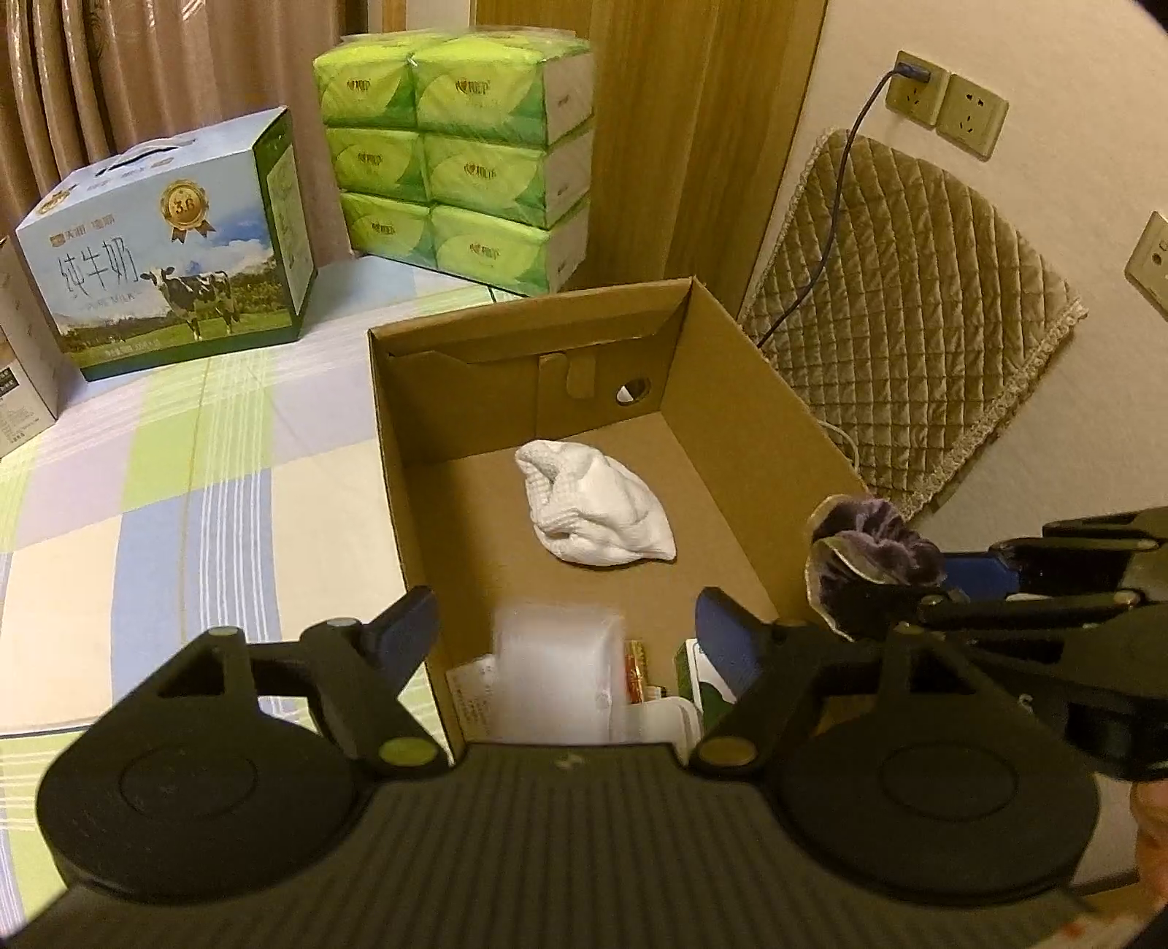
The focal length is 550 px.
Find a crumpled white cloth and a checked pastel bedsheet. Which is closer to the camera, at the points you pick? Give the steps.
Crumpled white cloth: pixel (596, 515), depth ≈ 32.1 cm
Checked pastel bedsheet: pixel (183, 475), depth ≈ 36.0 cm
Depths: 32.1 < 36.0
Closer: crumpled white cloth
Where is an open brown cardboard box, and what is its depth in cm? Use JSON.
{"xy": [738, 380], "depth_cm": 32.4}
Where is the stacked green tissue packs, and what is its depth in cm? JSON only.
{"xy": [460, 154], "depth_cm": 41.9}
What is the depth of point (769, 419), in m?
0.30
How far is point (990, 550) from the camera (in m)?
0.15
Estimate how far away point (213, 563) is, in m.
0.32
